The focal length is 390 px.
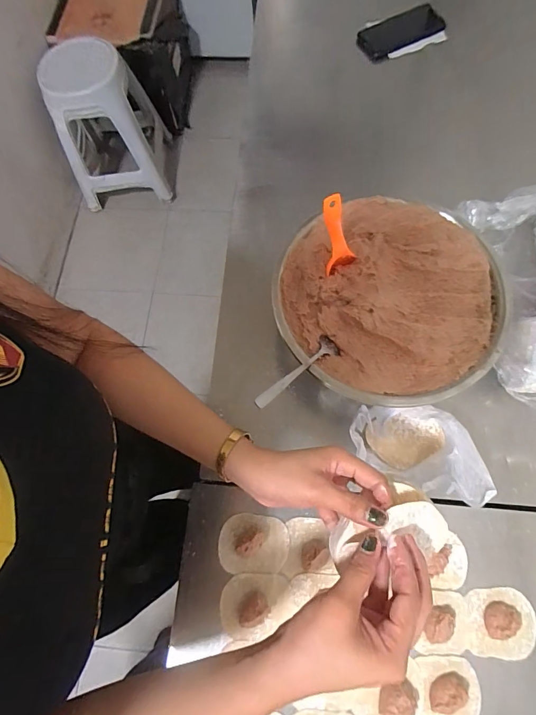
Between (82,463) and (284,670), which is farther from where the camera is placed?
(82,463)

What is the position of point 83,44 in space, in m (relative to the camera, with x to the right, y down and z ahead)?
(-0.620, -1.051, 1.295)

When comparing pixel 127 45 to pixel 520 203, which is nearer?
pixel 520 203

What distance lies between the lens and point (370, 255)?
1.537 ft

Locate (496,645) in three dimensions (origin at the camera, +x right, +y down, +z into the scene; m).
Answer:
(0.275, 0.346, 0.463)

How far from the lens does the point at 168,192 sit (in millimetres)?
1603

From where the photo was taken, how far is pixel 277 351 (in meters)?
0.589

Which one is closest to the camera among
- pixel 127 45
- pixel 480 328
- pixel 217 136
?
pixel 480 328

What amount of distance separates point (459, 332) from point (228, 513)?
0.380m

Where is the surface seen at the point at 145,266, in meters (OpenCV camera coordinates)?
(-0.507, -0.378, 1.599)

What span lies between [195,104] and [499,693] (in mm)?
2035

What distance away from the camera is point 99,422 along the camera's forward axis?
372mm

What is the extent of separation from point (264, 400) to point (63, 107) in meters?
1.431

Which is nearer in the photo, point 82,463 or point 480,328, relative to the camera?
point 82,463

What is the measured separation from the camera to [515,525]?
1.637 feet

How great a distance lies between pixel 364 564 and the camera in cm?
28.3

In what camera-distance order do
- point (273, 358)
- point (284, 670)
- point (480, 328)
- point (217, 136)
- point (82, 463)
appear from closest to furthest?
point (284, 670) < point (82, 463) < point (480, 328) < point (273, 358) < point (217, 136)

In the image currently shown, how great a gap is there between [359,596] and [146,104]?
1.937 m

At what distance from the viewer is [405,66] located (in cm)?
81.2

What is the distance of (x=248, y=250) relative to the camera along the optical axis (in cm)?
68.0

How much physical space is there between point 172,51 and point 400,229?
160.6 centimetres

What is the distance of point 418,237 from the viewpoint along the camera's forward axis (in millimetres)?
492

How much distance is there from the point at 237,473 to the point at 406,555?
146 millimetres
